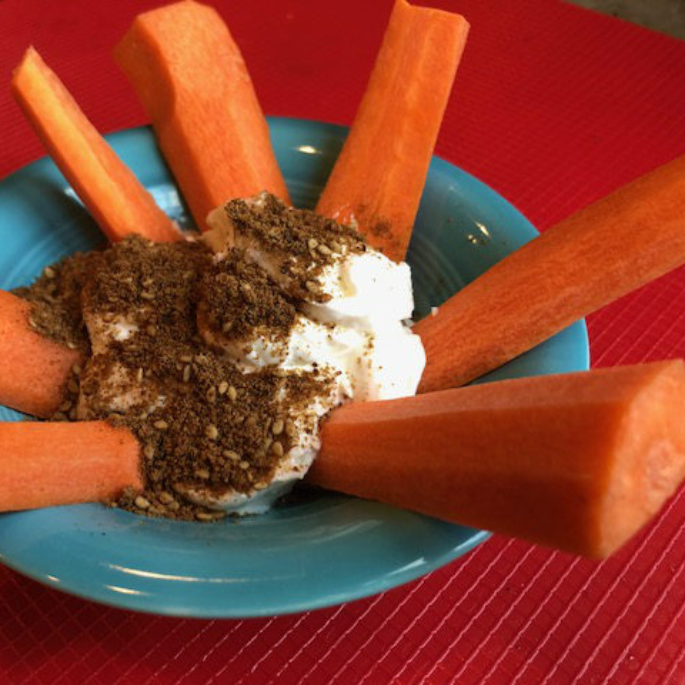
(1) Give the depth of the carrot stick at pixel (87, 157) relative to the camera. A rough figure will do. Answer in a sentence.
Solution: The depth is 271 mm.
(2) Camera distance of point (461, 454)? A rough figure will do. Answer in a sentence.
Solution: The camera is 197 mm from point (461, 454).
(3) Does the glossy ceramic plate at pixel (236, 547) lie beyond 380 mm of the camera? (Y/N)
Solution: N
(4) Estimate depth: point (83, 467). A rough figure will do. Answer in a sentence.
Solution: The camera is 218 mm from point (83, 467).
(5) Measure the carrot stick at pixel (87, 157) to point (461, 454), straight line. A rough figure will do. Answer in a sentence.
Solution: That's roughly 134 mm.
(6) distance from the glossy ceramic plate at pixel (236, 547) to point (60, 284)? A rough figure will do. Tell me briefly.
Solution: Roughly 96 mm in a straight line.
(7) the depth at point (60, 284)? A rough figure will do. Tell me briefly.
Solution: Approximately 267 mm.
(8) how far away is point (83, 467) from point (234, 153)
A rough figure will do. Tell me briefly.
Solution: Estimated: 107 mm.
